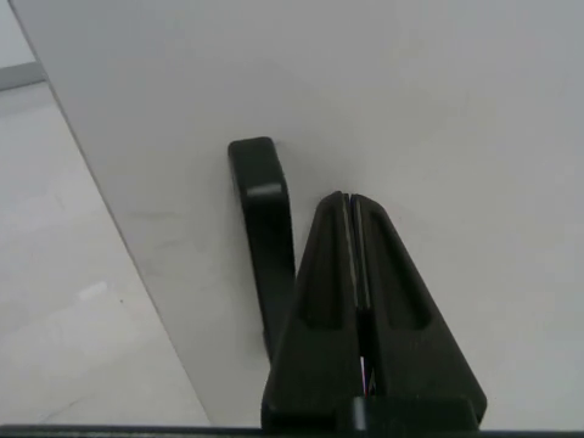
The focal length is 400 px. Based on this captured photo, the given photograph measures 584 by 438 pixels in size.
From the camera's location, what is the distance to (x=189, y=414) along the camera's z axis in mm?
724

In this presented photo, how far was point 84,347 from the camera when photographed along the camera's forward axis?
85.8 cm

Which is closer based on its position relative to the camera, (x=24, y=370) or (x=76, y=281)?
(x=24, y=370)

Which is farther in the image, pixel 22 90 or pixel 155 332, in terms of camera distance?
pixel 22 90

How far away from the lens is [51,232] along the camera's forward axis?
1156mm

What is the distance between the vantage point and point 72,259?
1.068 m

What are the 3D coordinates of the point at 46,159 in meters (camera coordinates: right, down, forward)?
(-0.841, -0.204, 1.430)

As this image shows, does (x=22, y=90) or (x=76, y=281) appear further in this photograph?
(x=22, y=90)

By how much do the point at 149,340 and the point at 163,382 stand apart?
11.2cm

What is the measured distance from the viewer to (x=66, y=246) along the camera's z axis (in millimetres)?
1108

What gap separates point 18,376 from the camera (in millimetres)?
816

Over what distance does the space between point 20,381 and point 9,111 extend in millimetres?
1423

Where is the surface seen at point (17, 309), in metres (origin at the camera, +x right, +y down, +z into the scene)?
(-0.625, 0.208, 0.952)

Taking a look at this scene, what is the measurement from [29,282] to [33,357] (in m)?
0.238

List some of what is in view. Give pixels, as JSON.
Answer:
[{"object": "door", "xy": [481, 122]}, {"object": "handle", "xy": [263, 231]}]

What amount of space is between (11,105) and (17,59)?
0.224 metres

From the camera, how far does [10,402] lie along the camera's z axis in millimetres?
777

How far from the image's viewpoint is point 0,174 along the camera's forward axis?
1.406m
